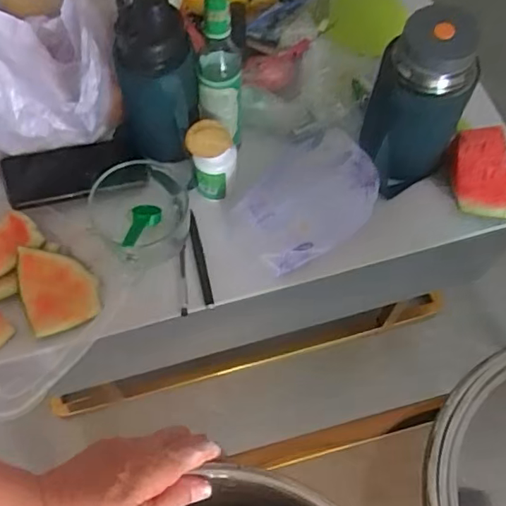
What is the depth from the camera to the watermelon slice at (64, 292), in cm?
59.5
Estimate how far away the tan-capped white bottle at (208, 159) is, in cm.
61.8
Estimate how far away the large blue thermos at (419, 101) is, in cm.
58.6
